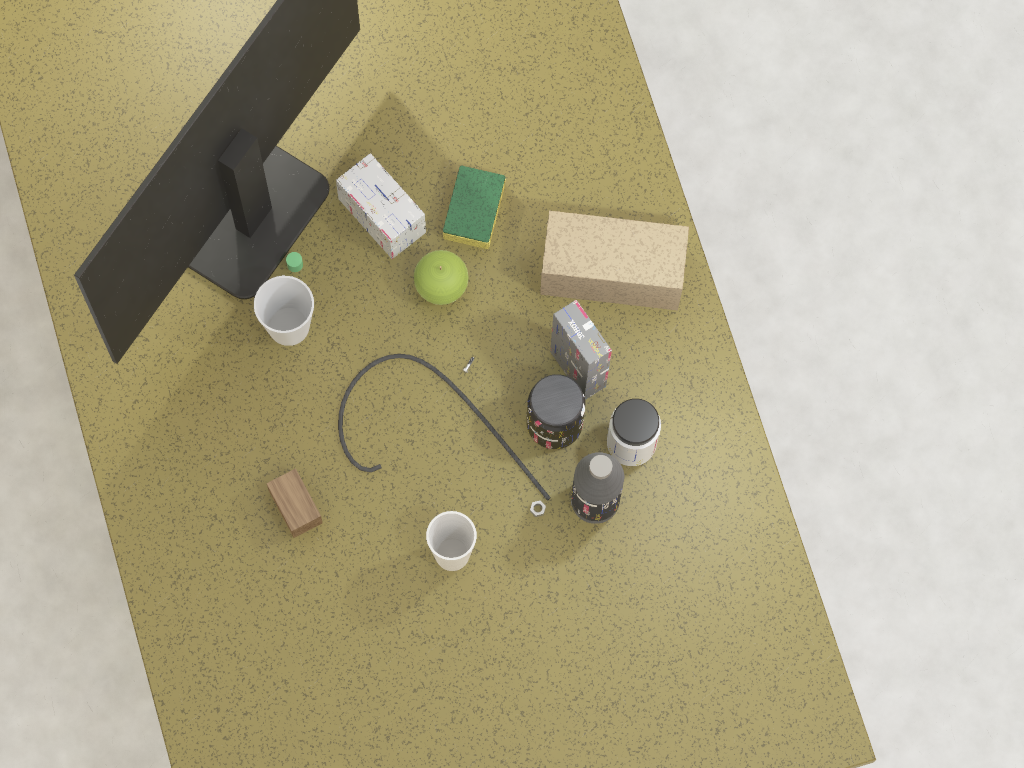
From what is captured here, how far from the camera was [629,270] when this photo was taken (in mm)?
3744

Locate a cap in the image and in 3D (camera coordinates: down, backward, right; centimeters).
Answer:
(294, 262), at (-17.2, -382.0, -30.7)

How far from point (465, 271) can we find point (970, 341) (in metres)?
1.105

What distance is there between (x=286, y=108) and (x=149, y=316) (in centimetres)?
34.4

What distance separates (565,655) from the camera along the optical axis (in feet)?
12.103

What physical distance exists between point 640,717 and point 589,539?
256 millimetres

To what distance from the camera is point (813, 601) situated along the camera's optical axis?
371.4cm

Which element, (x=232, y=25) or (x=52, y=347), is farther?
(x=52, y=347)

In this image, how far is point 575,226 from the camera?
376.2cm

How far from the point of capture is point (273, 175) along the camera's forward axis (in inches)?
152.41

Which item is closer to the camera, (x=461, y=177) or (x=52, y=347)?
(x=461, y=177)

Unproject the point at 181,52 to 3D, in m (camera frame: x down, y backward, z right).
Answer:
(-0.482, -3.934, -0.481)

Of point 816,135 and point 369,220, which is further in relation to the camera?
point 816,135

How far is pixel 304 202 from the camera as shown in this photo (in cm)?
386.0

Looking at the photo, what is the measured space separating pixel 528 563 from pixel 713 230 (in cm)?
103.0

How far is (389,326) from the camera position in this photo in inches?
150.38

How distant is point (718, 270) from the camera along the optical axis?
14.908 ft

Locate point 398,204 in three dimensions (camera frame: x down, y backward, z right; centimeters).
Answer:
(-25.1, -378.8, -15.9)
